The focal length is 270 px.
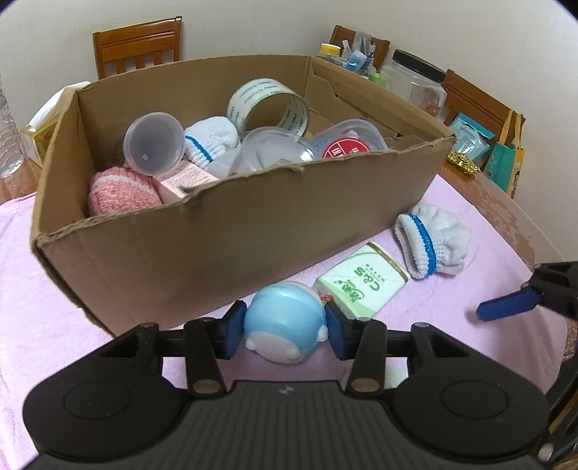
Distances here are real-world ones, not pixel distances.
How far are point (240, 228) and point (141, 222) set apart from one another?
0.045 meters

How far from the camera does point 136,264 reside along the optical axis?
0.095 meters

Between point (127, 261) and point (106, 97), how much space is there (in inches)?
8.02

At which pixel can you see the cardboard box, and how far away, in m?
(231, 231), 0.115 m

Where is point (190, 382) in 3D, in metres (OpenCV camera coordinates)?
(-0.025, 0.037, 0.061)

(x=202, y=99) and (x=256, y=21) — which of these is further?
(x=256, y=21)

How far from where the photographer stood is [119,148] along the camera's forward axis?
23.1 centimetres

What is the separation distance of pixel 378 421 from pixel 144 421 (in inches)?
1.98

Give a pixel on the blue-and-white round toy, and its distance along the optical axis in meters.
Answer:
(285, 321), 0.118 meters

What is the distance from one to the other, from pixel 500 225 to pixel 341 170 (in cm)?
31.4

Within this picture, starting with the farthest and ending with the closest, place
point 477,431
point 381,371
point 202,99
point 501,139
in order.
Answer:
1. point 501,139
2. point 202,99
3. point 381,371
4. point 477,431

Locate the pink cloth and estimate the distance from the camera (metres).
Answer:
(72, 325), 0.132 metres

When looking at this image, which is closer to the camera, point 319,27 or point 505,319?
point 505,319

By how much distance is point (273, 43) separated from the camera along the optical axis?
97.1cm

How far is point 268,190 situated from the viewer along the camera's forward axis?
108 mm

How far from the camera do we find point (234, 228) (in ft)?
0.376

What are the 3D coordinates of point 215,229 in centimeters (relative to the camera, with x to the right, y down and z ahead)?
(-2.8, -0.6, 10.8)

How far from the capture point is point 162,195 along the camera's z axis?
19.2 centimetres

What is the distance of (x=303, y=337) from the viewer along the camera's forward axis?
11.9 centimetres

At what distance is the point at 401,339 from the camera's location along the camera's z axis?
9.0 cm
